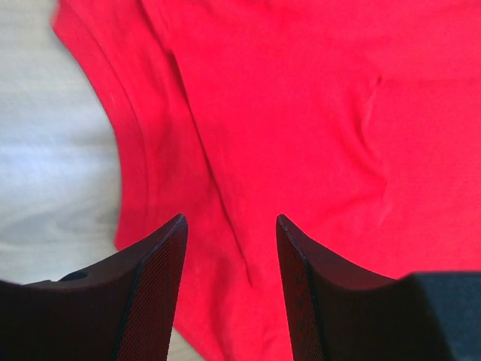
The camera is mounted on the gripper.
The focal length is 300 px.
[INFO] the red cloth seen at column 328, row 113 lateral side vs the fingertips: right
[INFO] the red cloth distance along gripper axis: 13 cm
